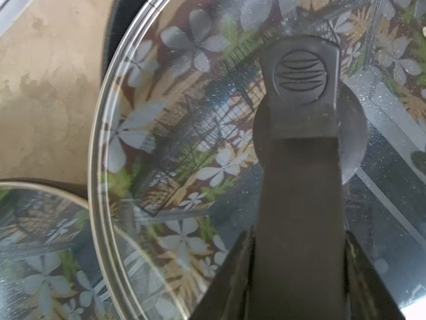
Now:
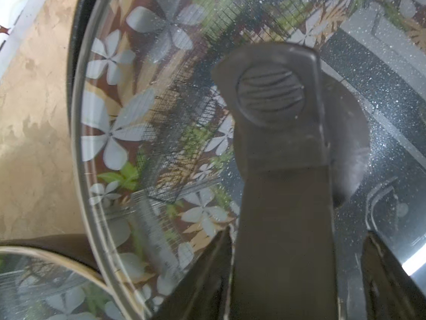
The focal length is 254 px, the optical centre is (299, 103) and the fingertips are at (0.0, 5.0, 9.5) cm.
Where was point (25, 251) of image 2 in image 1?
[31, 186]
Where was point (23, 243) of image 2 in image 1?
[28, 180]
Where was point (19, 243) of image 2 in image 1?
[24, 179]
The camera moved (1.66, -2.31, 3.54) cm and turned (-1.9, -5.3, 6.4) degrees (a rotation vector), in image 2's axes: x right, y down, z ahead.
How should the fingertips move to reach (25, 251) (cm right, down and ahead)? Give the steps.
Same point in image 1: (31, 186)
Lens distortion: small
Corrected for the turn = (31, 186) rotated by (1.9, 5.3, -6.4) degrees = (88, 196)
Parallax in x = 88 - 25 = 63 px
Pixels from centre = 88 - 299 = -211 px
Depth = (focal length × move right - pixels from centre × move ahead) / parallax = (254 × 1.66 - (-211) × 3.54) / 63 = (421.64 - (-746.94)) / 63 = 1168.58 / 63 = 18.5 cm
Right of the camera ≈ -20.0 cm
Down from the camera ≈ 10.1 cm
From the fingertips = (right, down, depth) - fingertips = (-20.0, 10.1, 18.5) - (0.0, 5.0, 9.5) = (-20.0, 5.1, 9.0) cm
If I closed now, would that point be between the fingertips? no
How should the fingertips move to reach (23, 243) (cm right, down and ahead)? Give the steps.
Same point in image 1: (28, 180)
Lens distortion: small
Corrected for the turn = (28, 180) rotated by (1.9, 5.3, -6.4) degrees = (85, 190)
Parallax in x = 85 - 23 = 62 px
Pixels from centre = 85 - 299 = -214 px
Depth = (focal length × move right - pixels from centre × move ahead) / parallax = (254 × 1.66 - (-214) × 3.54) / 62 = (421.64 - (-757.56)) / 62 = 1179.2 / 62 = 19.0 cm
Right of the camera ≈ -20.7 cm
Down from the camera ≈ 9.9 cm
From the fingertips = (right, down, depth) - fingertips = (-20.7, 9.9, 19.0) - (0.0, 5.0, 9.5) = (-20.7, 4.9, 9.5) cm
If I closed now, would that point be between the fingertips? no
